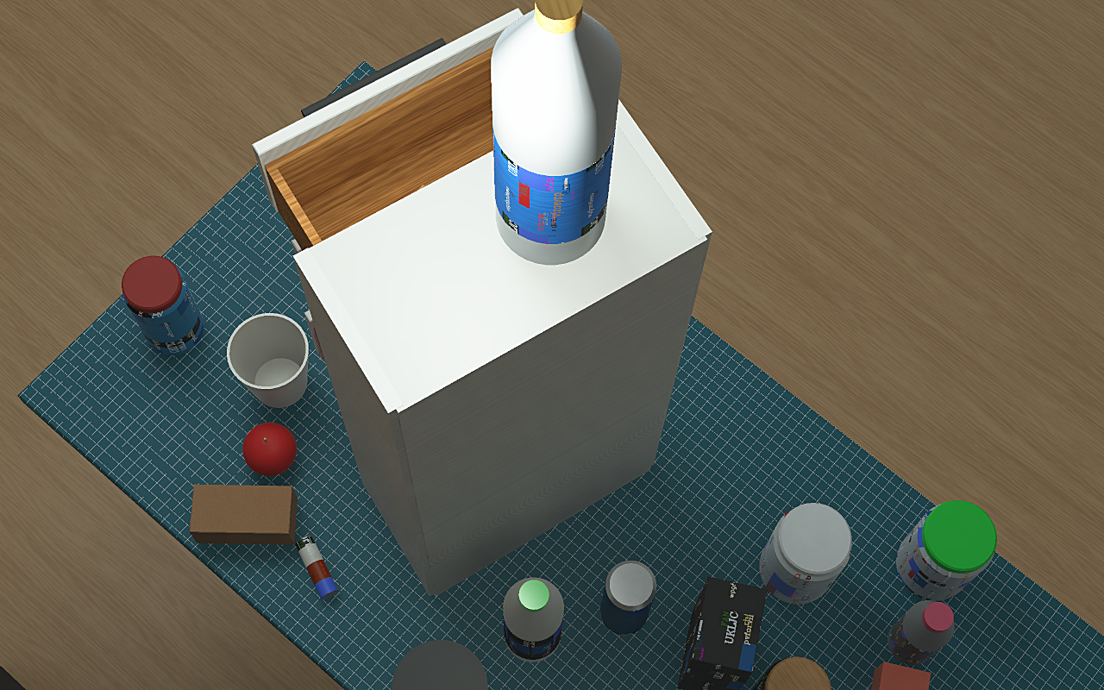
proximity winner the bottle located at (554, 130) vs the jar located at (162, 305): the bottle
the surface at (204, 207) camera depth: 2.76 m
the can located at (627, 597) depth from viewpoint: 1.74 m
the surface at (925, 4) depth value: 2.92 m
the surface at (491, 33) depth value: 1.42 m
foreground pick, the surface at (993, 248) vs the surface at (562, 39): the surface at (562, 39)
